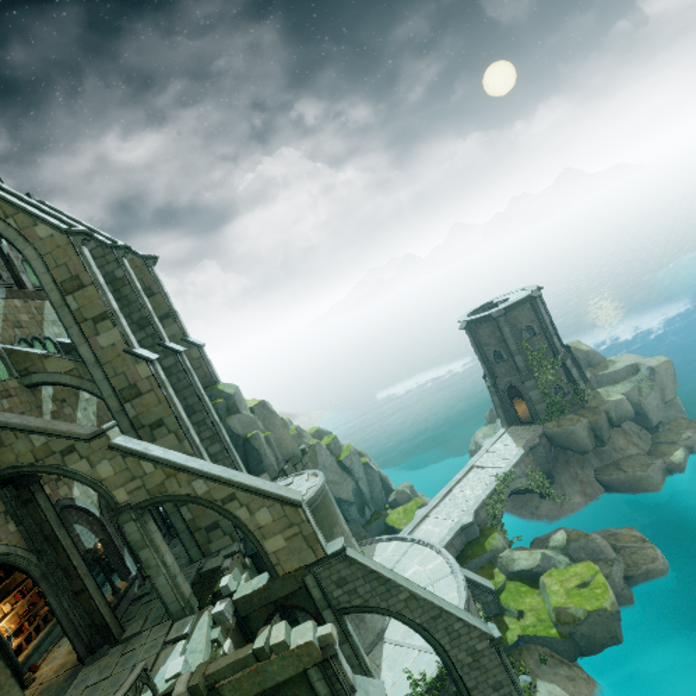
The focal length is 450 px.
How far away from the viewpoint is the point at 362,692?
13.2m

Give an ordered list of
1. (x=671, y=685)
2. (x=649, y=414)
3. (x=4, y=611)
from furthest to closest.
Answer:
1. (x=649, y=414)
2. (x=671, y=685)
3. (x=4, y=611)

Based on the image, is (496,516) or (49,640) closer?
(49,640)

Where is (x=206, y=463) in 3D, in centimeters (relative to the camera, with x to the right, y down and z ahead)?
(-535, 435, 1672)

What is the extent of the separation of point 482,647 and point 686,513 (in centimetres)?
2252

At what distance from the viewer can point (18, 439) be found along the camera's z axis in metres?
15.5

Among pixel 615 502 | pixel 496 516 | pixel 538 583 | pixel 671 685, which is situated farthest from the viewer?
pixel 615 502

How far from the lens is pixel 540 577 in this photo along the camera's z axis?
25085mm

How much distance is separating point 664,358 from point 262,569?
35106mm

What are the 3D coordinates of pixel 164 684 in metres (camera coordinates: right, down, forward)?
(-5.47, 10.00, 13.23)

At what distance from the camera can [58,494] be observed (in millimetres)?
18492

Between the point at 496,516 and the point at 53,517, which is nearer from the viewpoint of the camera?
the point at 53,517

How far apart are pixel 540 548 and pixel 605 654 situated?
6.28 metres

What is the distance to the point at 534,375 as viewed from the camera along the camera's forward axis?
3590 cm

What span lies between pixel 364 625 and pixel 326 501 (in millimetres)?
6251

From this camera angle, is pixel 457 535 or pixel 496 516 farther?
pixel 496 516

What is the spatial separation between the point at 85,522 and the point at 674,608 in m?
29.8

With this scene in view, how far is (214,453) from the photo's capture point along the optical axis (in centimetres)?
2455

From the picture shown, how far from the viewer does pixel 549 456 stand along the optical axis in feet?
115

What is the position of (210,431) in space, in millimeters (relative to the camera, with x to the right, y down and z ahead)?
(-7587, 4586, 24426)

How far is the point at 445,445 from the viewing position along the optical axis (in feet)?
217

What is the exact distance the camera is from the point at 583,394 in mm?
35898

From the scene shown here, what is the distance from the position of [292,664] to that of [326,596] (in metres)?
4.22
